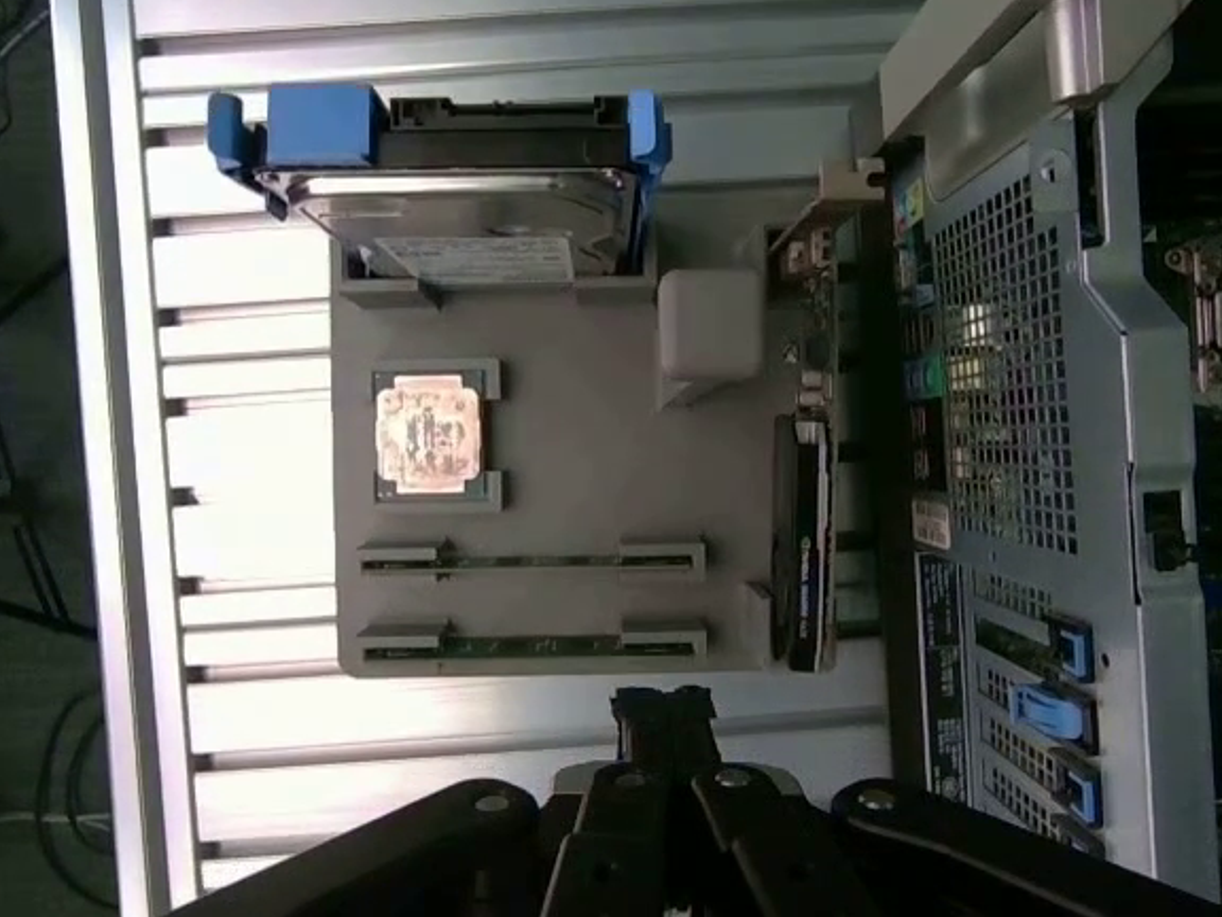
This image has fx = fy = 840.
Operator: Give the depth of the processor chip at (427, 412) relative to the camera. (in inches) Roughly is fine.
Robot: 14in
Operator: Planning a pinch grasp: is the processor chip at (427, 412) narrower than the 2.9in finger gap?
Robot: Yes
